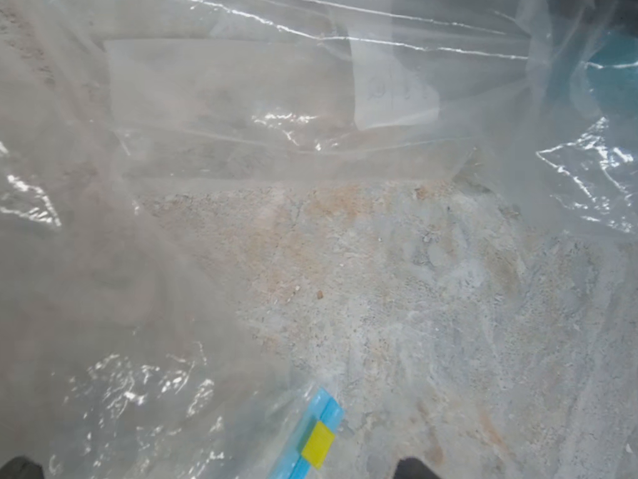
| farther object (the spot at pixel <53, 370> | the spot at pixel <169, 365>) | spot at pixel <169, 365> |
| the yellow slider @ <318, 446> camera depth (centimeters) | 17 |
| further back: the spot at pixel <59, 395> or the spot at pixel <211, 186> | spot at pixel <211, 186> |
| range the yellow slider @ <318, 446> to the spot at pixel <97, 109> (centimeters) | 15 |
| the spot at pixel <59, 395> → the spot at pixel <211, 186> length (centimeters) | 9 |
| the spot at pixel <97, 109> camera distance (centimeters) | 14 |
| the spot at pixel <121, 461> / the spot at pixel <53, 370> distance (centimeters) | 4 |
